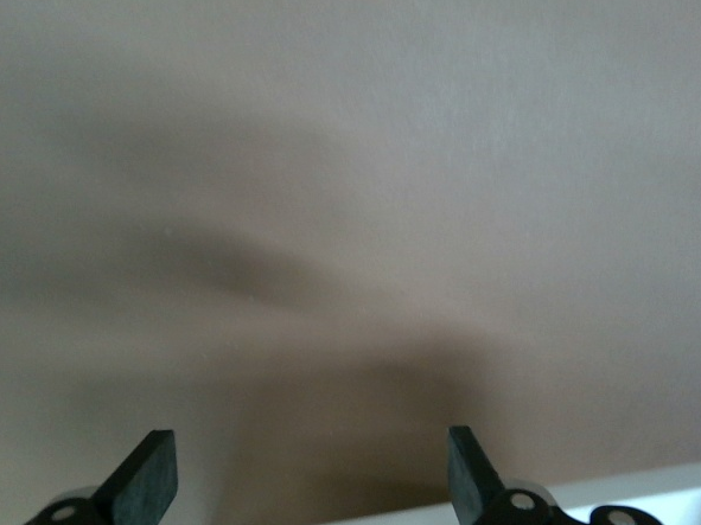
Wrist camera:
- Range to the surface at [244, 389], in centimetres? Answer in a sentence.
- In this image, the depth of the surface at [244, 389] is roughly 30.7 cm.
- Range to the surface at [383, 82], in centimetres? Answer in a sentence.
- In this image, the depth of the surface at [383, 82] is roughly 24.8 cm.
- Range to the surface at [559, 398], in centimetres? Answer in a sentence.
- In this image, the depth of the surface at [559, 398] is roughly 32.6 cm.
